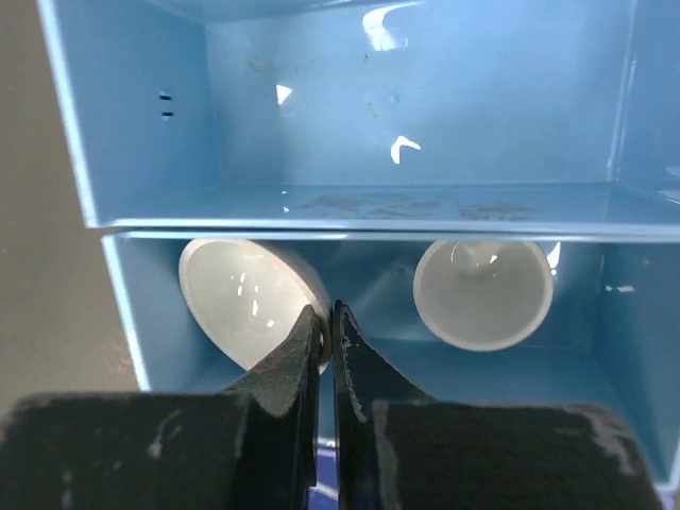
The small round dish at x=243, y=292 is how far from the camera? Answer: 0.163 m
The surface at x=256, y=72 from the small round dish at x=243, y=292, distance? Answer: 0.090 m
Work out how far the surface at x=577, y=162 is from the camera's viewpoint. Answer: 0.152 m
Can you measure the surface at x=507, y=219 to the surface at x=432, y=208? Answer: 0.024 m
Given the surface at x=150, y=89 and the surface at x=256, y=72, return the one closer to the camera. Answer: the surface at x=150, y=89
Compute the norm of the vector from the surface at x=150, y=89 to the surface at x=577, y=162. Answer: 0.154 m
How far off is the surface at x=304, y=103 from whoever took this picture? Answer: 0.169 m
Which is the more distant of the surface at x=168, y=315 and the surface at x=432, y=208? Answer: the surface at x=168, y=315
